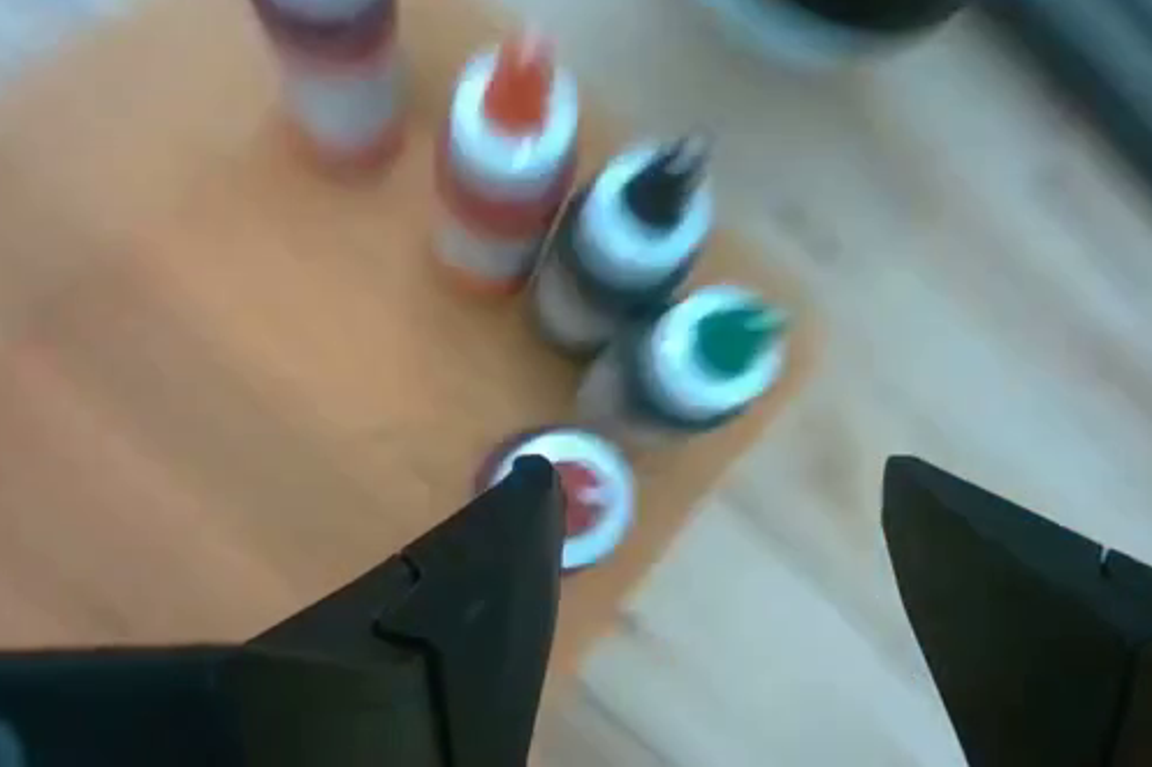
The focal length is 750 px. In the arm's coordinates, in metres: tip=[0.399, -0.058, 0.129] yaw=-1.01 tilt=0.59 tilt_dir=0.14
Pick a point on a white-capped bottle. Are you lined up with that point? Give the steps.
White-capped bottle: pixel (638, 218)
Where the gripper would land: (644, 483)
Offset right in the image ≈ -0.002 m
Offset up in the image ≈ 0.058 m
Image right, in the arm's axes = (cos(yaw), sin(yaw)) = (cos(-1.01), sin(-1.01)) = (0.532, -0.847)
Image up, in the arm's axes = (-sin(yaw), cos(yaw)) = (0.847, 0.532)
Move = offset right × image right + offset up × image up = -0.002 × (0.532, -0.847) + 0.058 × (0.847, 0.532) = (0.048, 0.033) m
Target = tip + move = (0.399, -0.058) + (0.048, 0.033) = (0.447, -0.025) m
Distance to move = √(0.048² + 0.033²) = 0.058 m
Lined up (within 0.02 m)? 0.058 ≥ 0.02, so no
